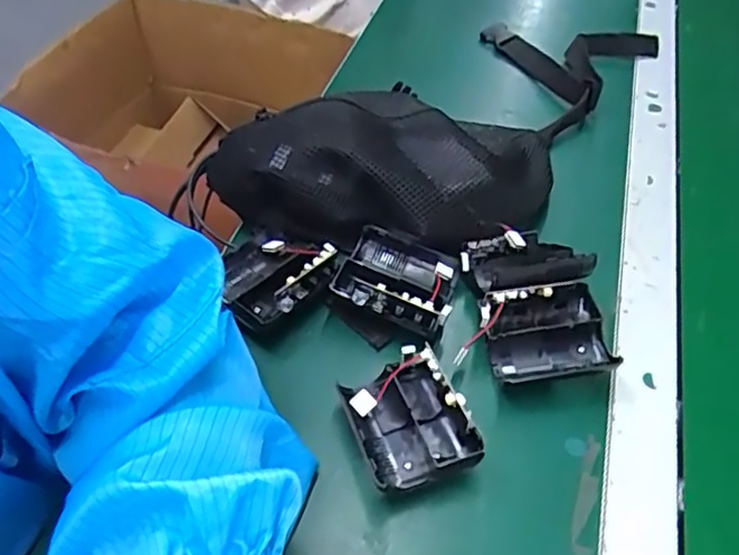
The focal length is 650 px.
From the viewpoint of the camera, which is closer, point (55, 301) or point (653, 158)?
point (55, 301)

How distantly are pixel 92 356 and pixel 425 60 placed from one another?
833 millimetres

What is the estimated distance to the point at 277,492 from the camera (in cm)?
29.5

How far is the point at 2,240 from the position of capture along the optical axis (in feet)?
0.84

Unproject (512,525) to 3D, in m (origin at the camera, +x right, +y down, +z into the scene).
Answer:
(0.083, 0.143, 0.374)

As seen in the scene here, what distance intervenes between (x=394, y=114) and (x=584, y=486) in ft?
1.00

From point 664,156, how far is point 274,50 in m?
0.80

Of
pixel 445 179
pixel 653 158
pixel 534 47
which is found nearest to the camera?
pixel 445 179

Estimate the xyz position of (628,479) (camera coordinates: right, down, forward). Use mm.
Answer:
(156, 122, 389)

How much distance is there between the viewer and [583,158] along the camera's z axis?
2.031ft

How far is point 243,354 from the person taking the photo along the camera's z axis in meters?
0.37

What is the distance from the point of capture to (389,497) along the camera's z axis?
0.39 m

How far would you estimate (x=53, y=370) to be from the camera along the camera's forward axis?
28.8cm

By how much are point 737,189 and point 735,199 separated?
3.5 cm

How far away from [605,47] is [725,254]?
3.642 feet

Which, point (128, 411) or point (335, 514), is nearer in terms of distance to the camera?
point (128, 411)

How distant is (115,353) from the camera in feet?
1.05

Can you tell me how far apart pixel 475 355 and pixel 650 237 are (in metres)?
0.20

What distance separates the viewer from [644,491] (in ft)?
1.26

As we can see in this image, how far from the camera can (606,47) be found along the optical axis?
70.3 centimetres

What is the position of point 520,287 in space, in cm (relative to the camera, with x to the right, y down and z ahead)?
(10.1, 0.6, 43.3)

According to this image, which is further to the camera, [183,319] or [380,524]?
[380,524]

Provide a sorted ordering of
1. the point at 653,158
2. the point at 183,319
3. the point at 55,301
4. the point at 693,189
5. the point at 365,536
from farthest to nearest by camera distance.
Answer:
1. the point at 693,189
2. the point at 653,158
3. the point at 365,536
4. the point at 183,319
5. the point at 55,301
